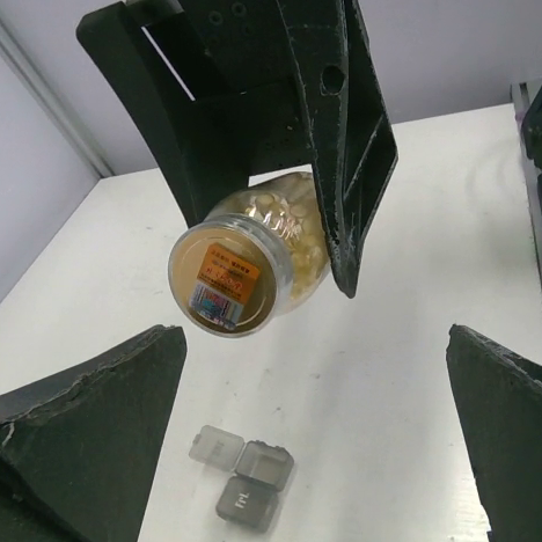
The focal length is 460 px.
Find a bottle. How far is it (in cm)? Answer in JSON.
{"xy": [254, 261], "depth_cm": 14.2}
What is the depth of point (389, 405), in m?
0.355
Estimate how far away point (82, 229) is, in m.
0.721
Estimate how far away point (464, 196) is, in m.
0.488
